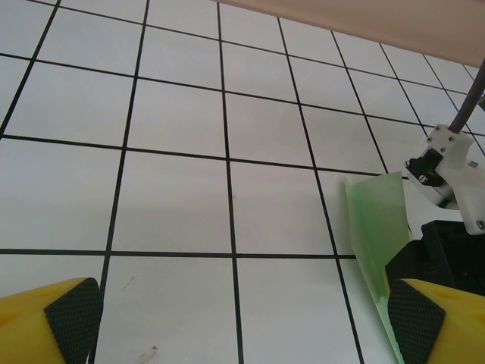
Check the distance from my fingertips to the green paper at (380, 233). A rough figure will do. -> 24 centimeters
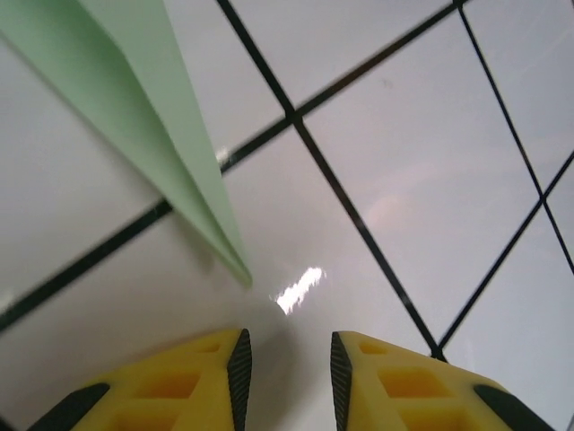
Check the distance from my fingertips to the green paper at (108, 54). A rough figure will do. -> 9 centimeters
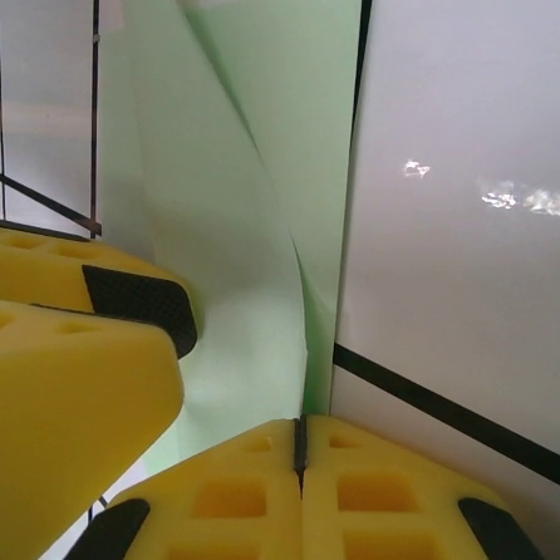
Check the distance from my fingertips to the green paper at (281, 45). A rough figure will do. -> 7 centimeters
